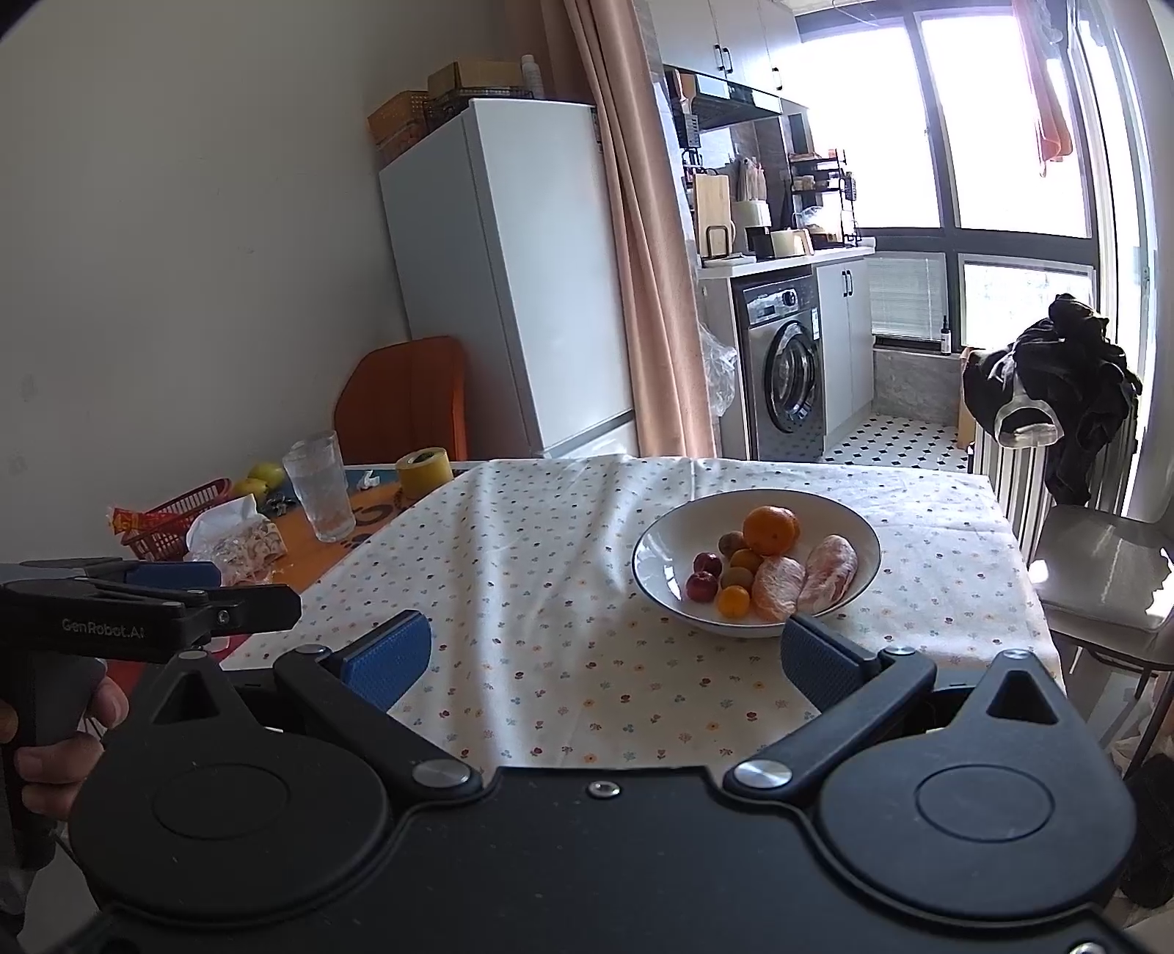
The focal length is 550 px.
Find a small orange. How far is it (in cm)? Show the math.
Position in the image: (772, 528)
Endpoints: (742, 531), (800, 531)
Size in the image = 800 - 742 = 58 px
True size ≈ 4.8 cm
Distance from the camera = focal length × true size / size in the image = 550 × 4.8 / 58 = 45.5 cm
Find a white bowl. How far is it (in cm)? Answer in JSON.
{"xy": [687, 531], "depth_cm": 50.1}
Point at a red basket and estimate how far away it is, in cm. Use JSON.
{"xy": [165, 541], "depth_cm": 65.4}
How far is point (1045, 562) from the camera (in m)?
0.774
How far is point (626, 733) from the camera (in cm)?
32.9
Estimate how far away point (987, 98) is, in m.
1.559
